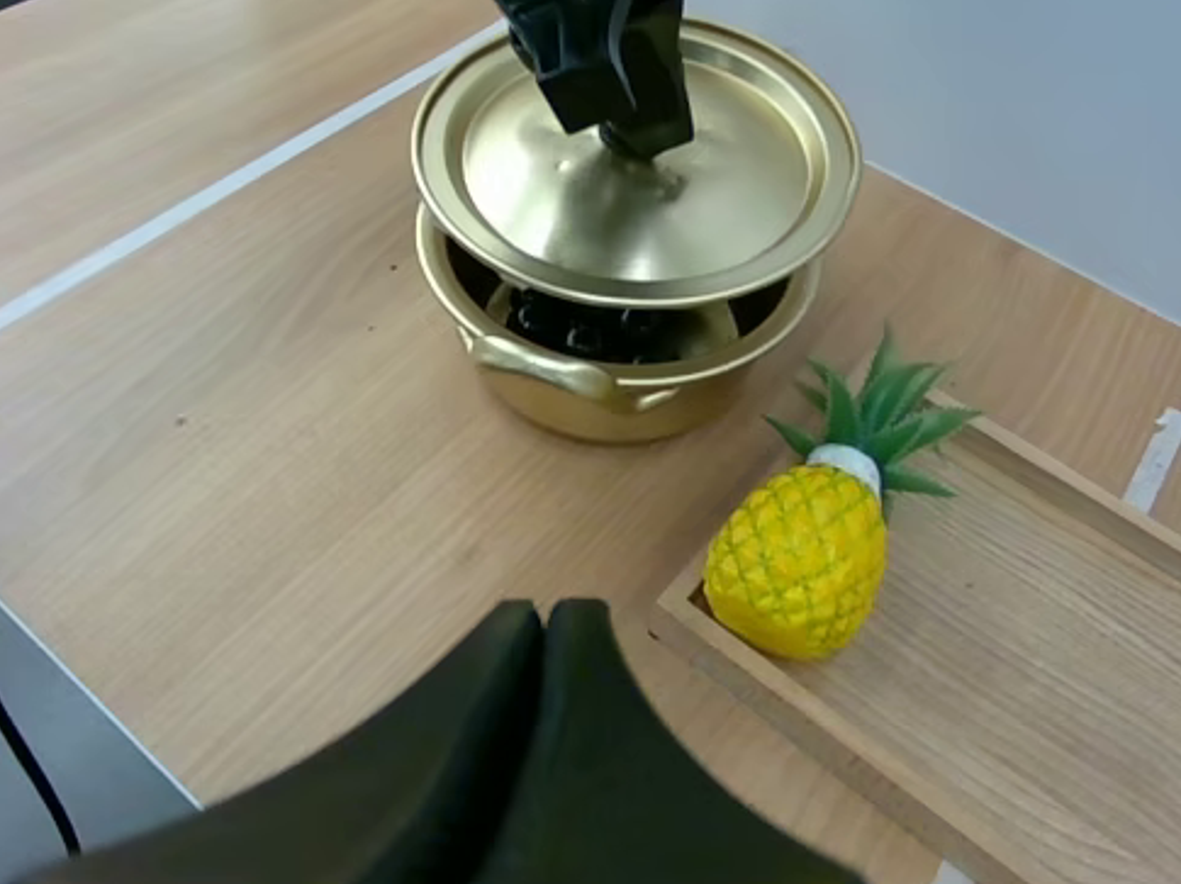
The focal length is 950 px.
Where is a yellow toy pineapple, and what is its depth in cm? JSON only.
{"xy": [792, 571], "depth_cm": 30.5}
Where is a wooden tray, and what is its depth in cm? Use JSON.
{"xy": [1172, 765], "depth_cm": 33.3}
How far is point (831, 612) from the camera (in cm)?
30.4
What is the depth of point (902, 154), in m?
0.528
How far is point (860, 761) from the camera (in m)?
0.312
